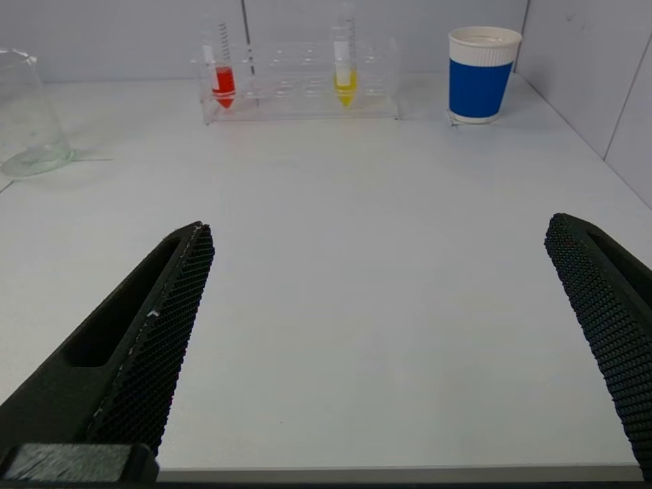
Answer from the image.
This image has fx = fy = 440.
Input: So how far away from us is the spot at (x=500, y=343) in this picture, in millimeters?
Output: Maybe 258 mm.
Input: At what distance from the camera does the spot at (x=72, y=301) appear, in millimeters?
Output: It's roughly 309 mm from the lens.
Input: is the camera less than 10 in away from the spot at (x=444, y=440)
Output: yep
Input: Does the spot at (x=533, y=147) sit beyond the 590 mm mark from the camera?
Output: nope
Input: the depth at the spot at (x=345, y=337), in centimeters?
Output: The depth is 26.9 cm.
